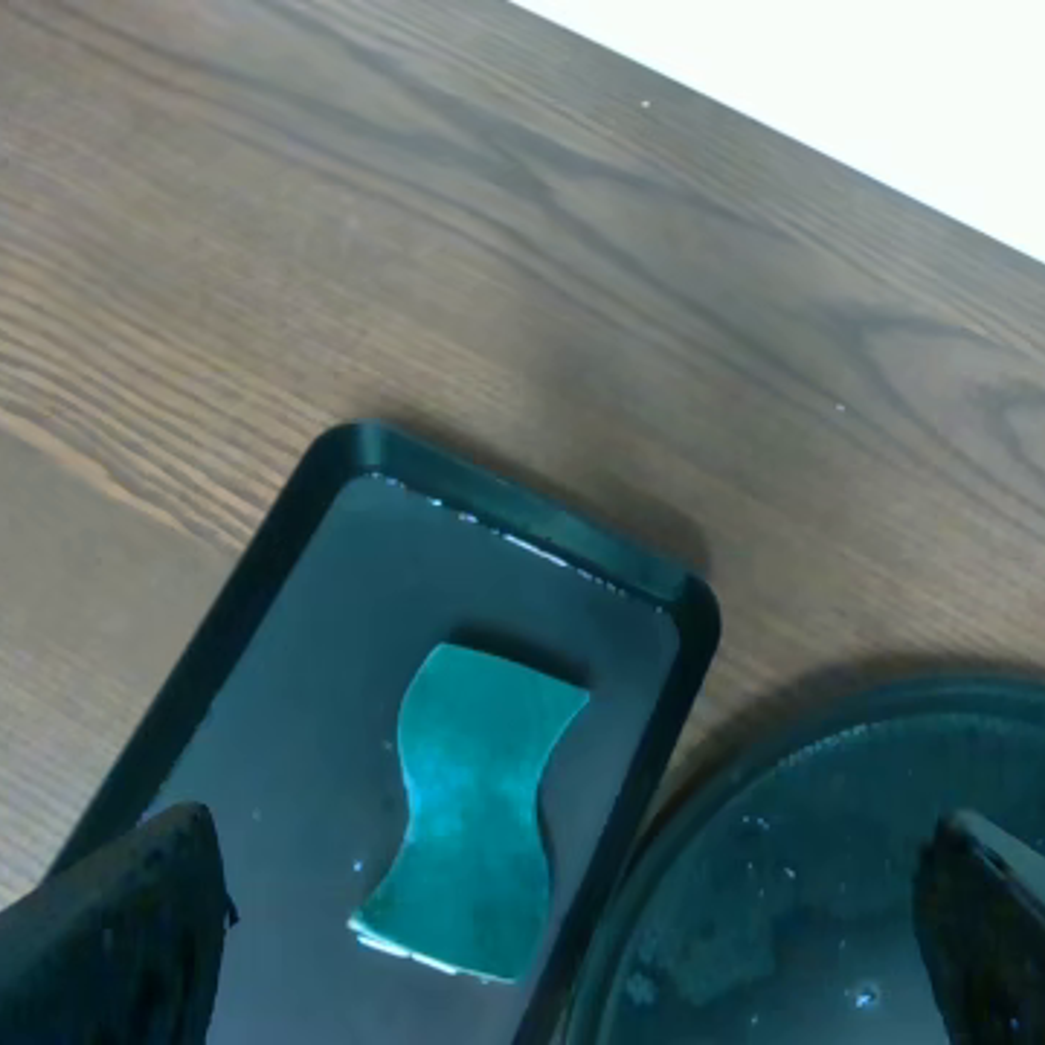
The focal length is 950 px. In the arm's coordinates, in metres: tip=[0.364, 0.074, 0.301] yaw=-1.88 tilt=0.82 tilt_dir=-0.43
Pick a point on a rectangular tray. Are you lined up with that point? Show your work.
Rectangular tray: pixel (265, 698)
Where the gripper would land if lowered straight down: (465, 864)
Offset right in the picture: about -0.087 m
Offset up in the picture: about 0.065 m
Picture right, in the arm's axes = (cos(yaw), sin(yaw)) = (cos(-1.88), sin(-1.88)) = (-0.304, -0.953)
Picture up, in the arm's axes = (-sin(yaw), cos(yaw)) = (0.953, -0.304)
Move = offset right * picture right + offset up * picture up = -0.087 * (-0.304, -0.953) + 0.065 * (0.953, -0.304) = (0.088, 0.063) m
Goal = tip + move = (0.364, 0.074) + (0.088, 0.063) = (0.452, 0.137) m
Distance to move = sqrt(0.088^2 + 0.063^2) = 0.108 m
Lined up (within 0.02 m)? 0.108 >= 0.02, so no
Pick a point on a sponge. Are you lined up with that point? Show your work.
Sponge: pixel (471, 805)
Where the gripper would land if lowered straight down: (465, 864)
Offset right in the picture: about 0.001 m
Offset up in the picture: about 0.021 m
Picture right, in the arm's axes = (cos(yaw), sin(yaw)) = (cos(-1.88), sin(-1.88)) = (-0.304, -0.953)
Picture up, in the arm's axes = (-sin(yaw), cos(yaw)) = (0.953, -0.304)
Move = offset right * picture right + offset up * picture up = 0.001 * (-0.304, -0.953) + 0.021 * (0.953, -0.304) = (0.020, -0.007) m
Goal = tip + move = (0.364, 0.074) + (0.020, -0.007) = (0.384, 0.067) m
Distance to move = sqrt(0.020^2 + (-0.007)^2) = 0.021 m
Lined up (within 0.02 m)? 0.021 >= 0.02, so no
